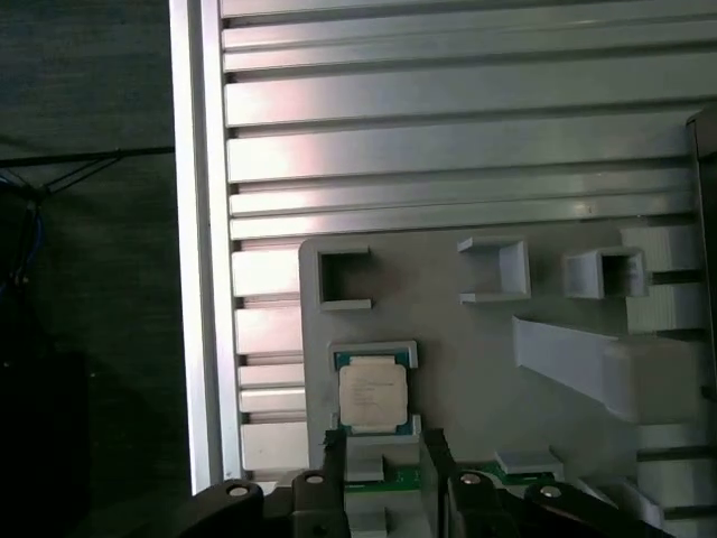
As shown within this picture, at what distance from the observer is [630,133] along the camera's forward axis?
304 millimetres

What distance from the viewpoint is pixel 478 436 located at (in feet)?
0.968

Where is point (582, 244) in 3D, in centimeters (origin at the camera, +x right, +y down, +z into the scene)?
(15.2, -1.9, 29.9)

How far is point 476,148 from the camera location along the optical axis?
30.7 cm

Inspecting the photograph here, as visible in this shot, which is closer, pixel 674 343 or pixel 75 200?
pixel 674 343

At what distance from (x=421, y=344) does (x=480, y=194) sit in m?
0.111

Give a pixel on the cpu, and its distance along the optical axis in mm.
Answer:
(372, 395), 282 mm

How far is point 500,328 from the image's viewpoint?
0.975 ft

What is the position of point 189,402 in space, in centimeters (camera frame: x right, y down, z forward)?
(-11.6, 9.0, 30.8)

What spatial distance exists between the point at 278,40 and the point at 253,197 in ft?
0.373

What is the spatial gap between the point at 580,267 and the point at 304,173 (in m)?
0.191

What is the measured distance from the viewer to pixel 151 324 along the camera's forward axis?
114.8cm

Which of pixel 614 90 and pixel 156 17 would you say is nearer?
pixel 614 90

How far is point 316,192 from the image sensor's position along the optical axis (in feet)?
1.018

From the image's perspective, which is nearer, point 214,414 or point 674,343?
point 674,343

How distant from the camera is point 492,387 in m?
0.296

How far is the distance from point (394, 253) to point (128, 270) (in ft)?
3.479

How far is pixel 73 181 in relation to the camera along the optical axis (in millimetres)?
1073
